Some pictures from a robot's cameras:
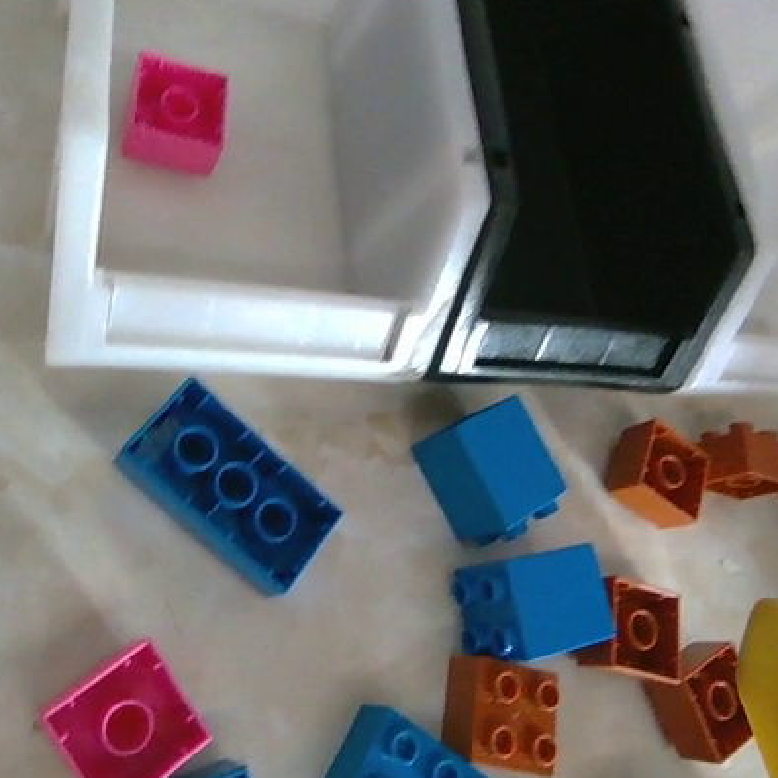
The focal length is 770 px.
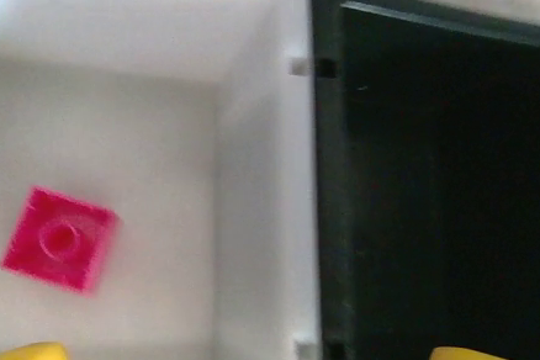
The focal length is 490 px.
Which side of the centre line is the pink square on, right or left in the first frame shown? left
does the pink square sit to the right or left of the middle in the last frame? left
